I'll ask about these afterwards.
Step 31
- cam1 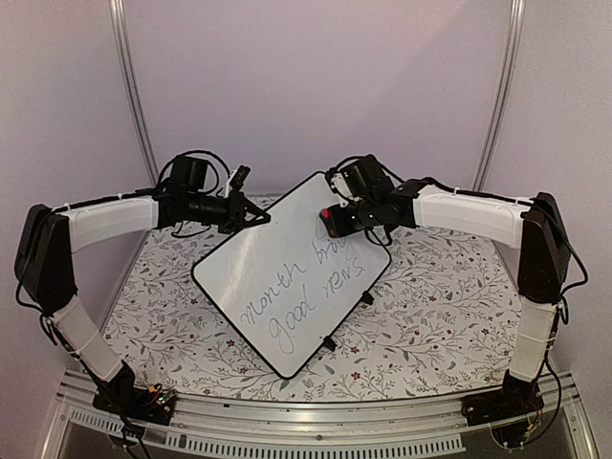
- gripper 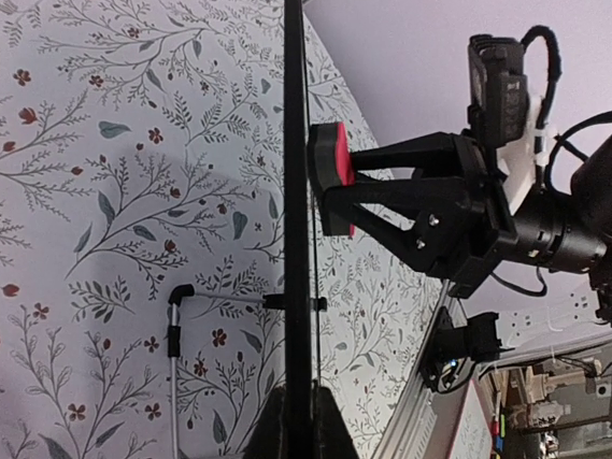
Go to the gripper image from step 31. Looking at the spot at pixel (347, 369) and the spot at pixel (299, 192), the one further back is the spot at pixel (347, 369).
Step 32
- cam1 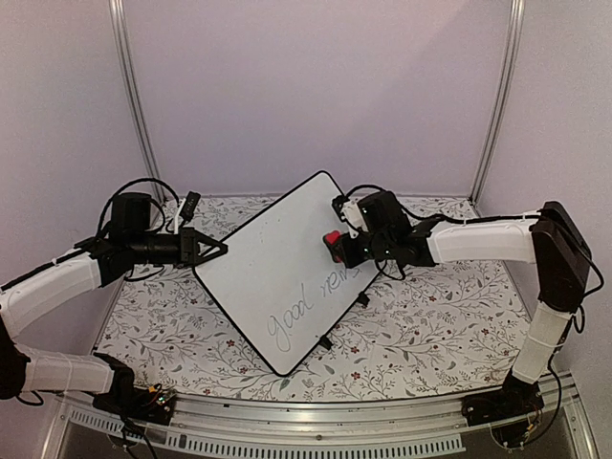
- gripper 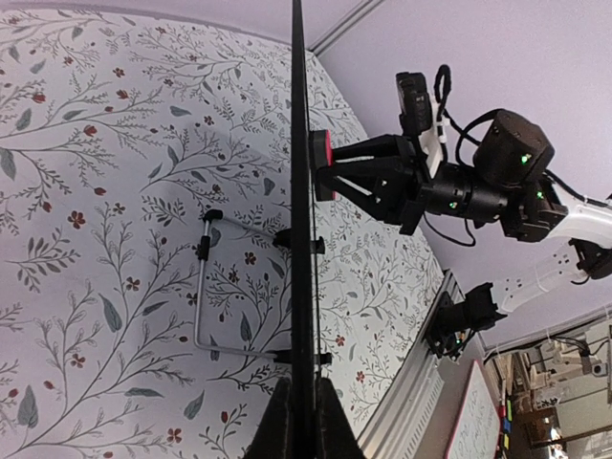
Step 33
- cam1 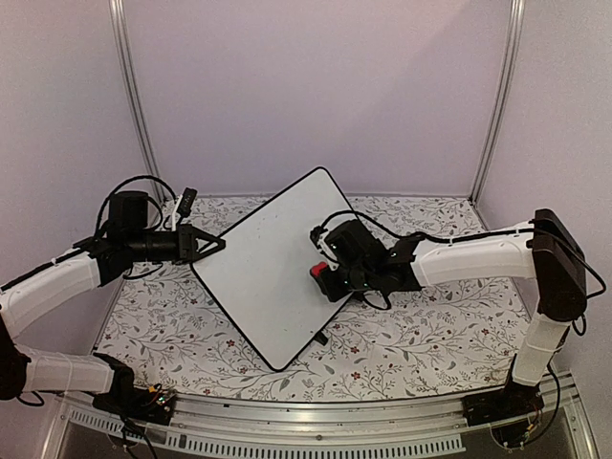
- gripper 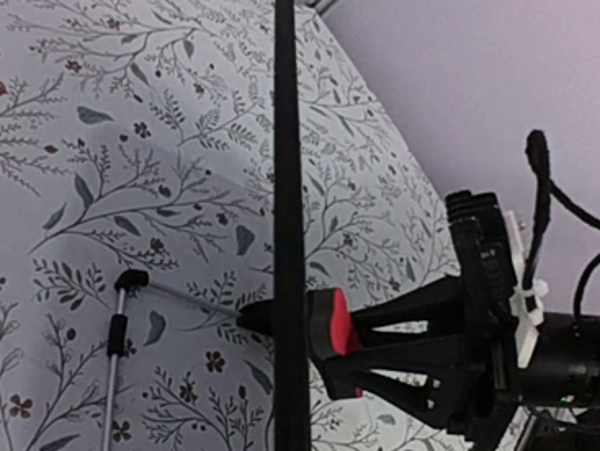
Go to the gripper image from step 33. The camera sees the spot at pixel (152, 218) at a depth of 40.5 centimeters.
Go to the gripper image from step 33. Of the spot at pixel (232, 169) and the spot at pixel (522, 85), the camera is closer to the spot at pixel (232, 169).
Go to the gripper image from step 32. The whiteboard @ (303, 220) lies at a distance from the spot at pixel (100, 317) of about 22.8 centimeters.
